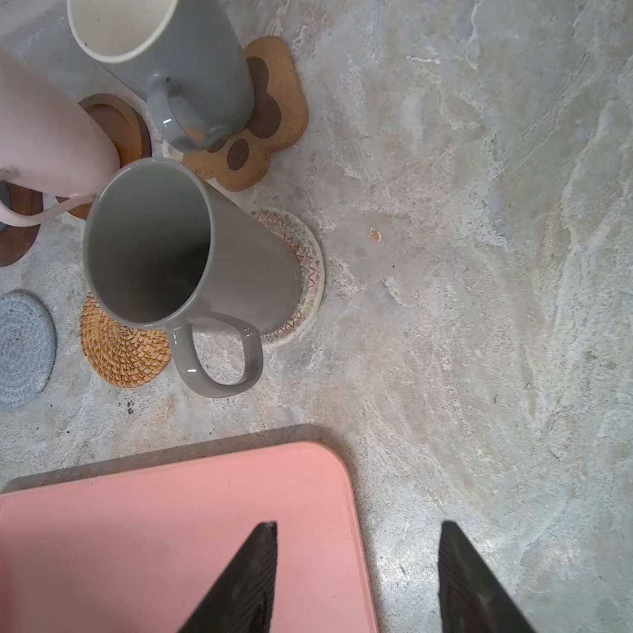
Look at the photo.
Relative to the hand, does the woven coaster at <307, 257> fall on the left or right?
left
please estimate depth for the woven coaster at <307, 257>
approximately 27.9 cm
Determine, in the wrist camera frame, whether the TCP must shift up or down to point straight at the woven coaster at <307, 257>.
up
